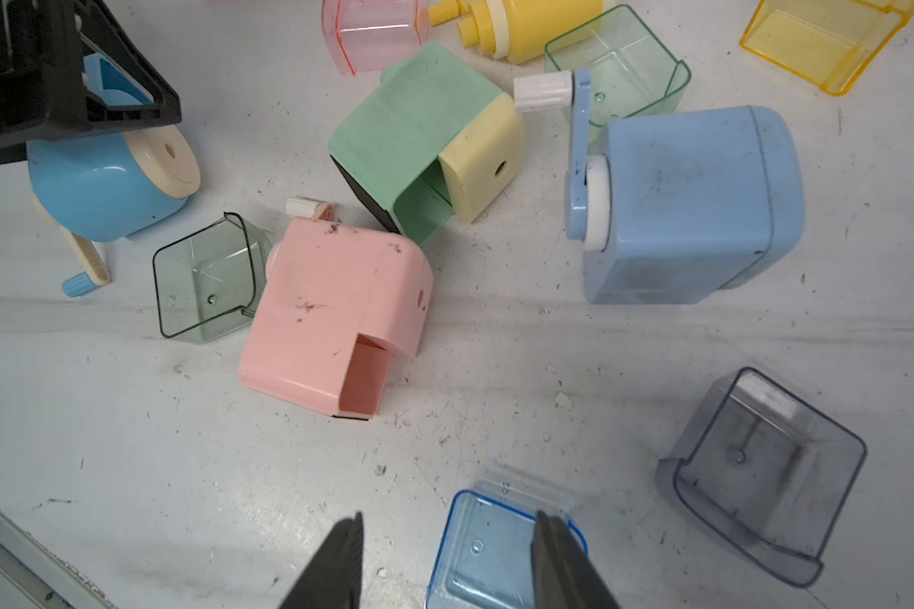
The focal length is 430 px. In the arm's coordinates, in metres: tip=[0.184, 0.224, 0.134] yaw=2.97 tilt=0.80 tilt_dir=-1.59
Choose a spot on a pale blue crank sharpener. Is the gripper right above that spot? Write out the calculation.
Pale blue crank sharpener: pixel (683, 203)
Going straight down, the gripper lands at: (490, 492)
Gap right in the image ≈ 0.074 m
Gap up in the image ≈ 0.093 m
Image right, in the arm's axes = (cos(yaw), sin(yaw)) = (cos(2.97), sin(2.97)) = (-0.985, 0.171)
Image up, in the arm's axes = (-sin(yaw), cos(yaw)) = (-0.171, -0.985)
Move = gap right × image right + gap up × image up = 0.074 × (-0.985, 0.171) + 0.093 × (-0.171, -0.985) = (-0.089, -0.079) m
Target = tip + move = (0.184, 0.224) + (-0.089, -0.079) = (0.095, 0.145) m
Distance to move = √((-0.089)² + (-0.079)²) = 0.119 m
Lined up (within 0.02 m)? 0.119 ≥ 0.02, so no
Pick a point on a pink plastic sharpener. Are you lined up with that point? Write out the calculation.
Pink plastic sharpener: pixel (347, 295)
Going straight down, the gripper lands at: (490, 492)
Gap right in the image ≈ -0.055 m
Gap up in the image ≈ 0.075 m
Image right, in the arm's axes = (cos(yaw), sin(yaw)) = (cos(2.97), sin(2.97)) = (-0.985, 0.171)
Image up, in the arm's axes = (-sin(yaw), cos(yaw)) = (-0.171, -0.985)
Move = gap right × image right + gap up × image up = -0.055 × (-0.985, 0.171) + 0.075 × (-0.171, -0.985) = (0.041, -0.083) m
Target = tip + move = (0.184, 0.224) + (0.041, -0.083) = (0.225, 0.141) m
Distance to move = √(0.041² + (-0.083)²) = 0.093 m
Lined up (within 0.02 m)? 0.093 ≥ 0.02, so no
